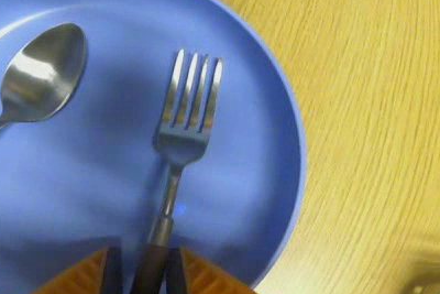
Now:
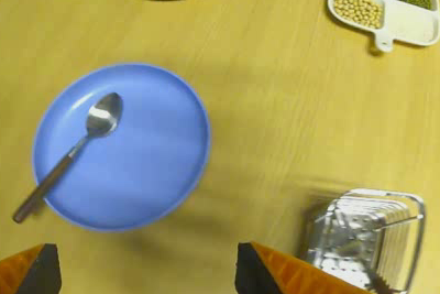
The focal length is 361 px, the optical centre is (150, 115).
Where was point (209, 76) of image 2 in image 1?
[271, 22]
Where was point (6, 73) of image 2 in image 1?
out of view
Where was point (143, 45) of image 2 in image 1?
out of view
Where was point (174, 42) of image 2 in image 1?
out of view
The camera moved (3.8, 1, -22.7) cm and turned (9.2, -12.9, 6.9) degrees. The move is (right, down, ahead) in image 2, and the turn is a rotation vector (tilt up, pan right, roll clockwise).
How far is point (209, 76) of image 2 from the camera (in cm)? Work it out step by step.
In image 1: (271, 22)
Lens distortion: too large to triangulate
Estimated depth ≈ 40.9 cm
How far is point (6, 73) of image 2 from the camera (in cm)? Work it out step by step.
In image 1: out of view, so can't triangulate
Estimated depth ≈ 50.2 cm
